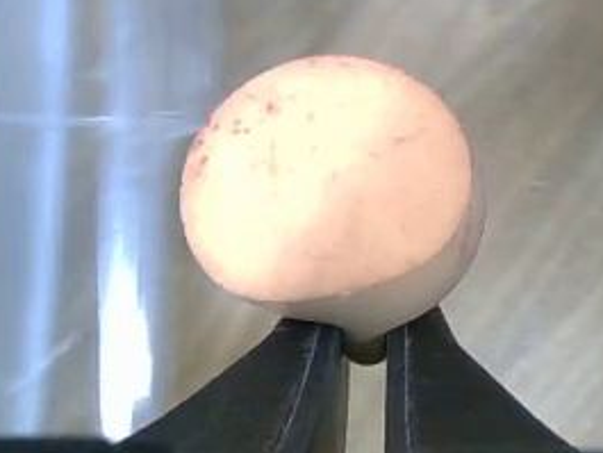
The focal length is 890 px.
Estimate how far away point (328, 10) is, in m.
0.291
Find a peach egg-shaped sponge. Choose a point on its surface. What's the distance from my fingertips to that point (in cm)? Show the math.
Where the fingertips would meet: at (372, 287), depth: about 14.9 cm
Peach egg-shaped sponge: at (331, 192), depth: about 10.8 cm
Ahead = object depth - fingertip depth = 10.8 - 14.9 = -4.1 cm
Right of the fingertips: about -0.3 cm
Down from the fingertips: about -1.7 cm
Distance = sqrt(ahead^2 + right^2 + down^2) = sqrt((-4.1)^2 + (-0.3)^2 + (-1.7)^2) = 4.4 cm
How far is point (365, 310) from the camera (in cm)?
11.0
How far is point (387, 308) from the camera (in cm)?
11.0
